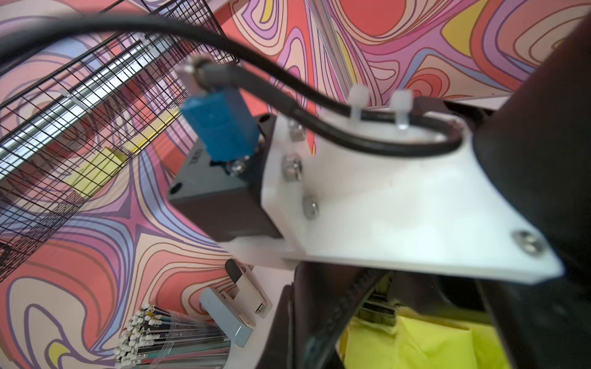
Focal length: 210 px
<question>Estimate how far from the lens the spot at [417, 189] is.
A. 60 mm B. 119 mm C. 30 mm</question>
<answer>A. 60 mm</answer>
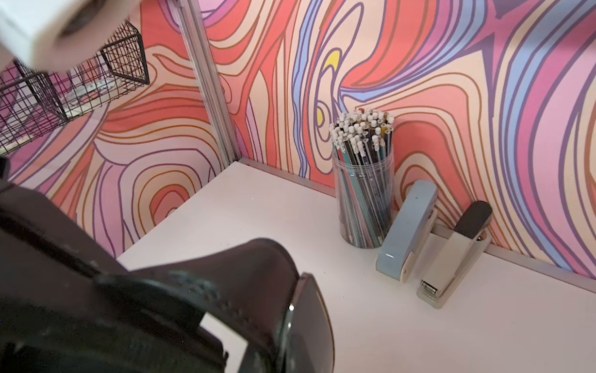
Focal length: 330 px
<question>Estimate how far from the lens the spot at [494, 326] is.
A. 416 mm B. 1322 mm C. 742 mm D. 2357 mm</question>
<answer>A. 416 mm</answer>
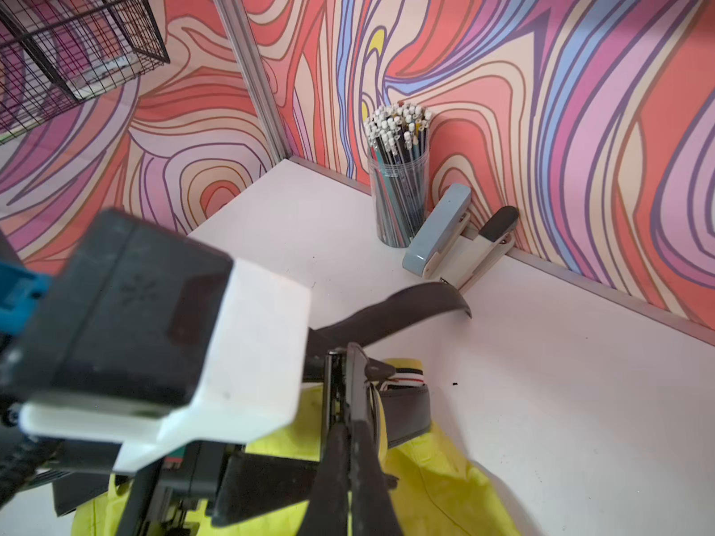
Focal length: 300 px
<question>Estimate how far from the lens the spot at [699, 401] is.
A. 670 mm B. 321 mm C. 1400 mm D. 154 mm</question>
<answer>B. 321 mm</answer>
